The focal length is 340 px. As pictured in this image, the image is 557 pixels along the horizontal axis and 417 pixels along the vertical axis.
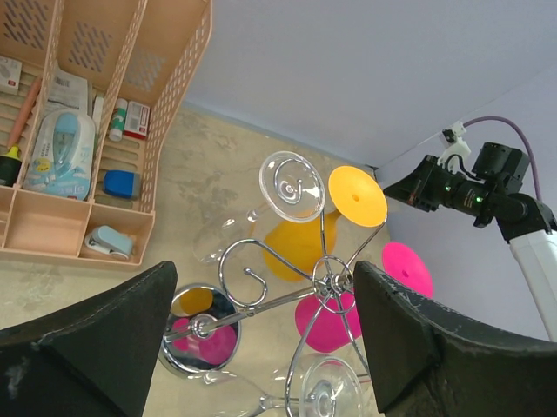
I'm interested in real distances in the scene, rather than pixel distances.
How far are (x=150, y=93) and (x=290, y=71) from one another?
11.14 inches

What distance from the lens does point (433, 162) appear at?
0.61 m

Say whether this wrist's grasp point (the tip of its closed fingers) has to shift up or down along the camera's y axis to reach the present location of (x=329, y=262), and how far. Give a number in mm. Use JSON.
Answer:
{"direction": "down", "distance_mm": 26}

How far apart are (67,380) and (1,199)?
441mm

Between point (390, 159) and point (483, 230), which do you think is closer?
point (483, 230)

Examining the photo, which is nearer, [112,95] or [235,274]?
[112,95]

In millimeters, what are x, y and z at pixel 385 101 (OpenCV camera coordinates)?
(250, -271, 826)

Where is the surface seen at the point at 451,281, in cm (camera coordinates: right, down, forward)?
(43.9, 18.4, 87.7)

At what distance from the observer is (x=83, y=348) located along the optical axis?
7.7 cm

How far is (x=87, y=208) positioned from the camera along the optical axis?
44.7 centimetres

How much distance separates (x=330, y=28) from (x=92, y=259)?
0.56 meters

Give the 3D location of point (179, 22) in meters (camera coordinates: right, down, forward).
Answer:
(-0.149, -0.274, 0.485)

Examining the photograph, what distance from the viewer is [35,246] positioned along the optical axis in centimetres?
43.8

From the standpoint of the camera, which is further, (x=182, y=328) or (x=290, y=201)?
(x=182, y=328)

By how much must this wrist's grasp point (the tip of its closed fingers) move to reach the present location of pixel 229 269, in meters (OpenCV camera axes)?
(-0.091, 0.083, 0.481)

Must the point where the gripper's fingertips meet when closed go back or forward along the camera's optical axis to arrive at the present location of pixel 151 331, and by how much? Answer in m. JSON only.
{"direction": "back", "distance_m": 0.030}

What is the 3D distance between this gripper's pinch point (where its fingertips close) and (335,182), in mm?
225

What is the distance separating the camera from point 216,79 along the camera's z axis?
2.295 feet

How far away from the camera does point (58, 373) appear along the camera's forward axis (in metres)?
0.07

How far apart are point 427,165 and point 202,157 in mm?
436

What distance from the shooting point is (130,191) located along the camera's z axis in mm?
543

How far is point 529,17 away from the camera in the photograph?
656 mm

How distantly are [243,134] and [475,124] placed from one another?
0.61 m

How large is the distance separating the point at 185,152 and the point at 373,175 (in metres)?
0.63

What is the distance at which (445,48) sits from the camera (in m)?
0.70

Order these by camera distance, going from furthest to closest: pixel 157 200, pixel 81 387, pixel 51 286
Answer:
pixel 157 200 > pixel 51 286 > pixel 81 387

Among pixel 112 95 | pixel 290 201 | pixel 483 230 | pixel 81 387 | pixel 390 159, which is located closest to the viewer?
pixel 81 387
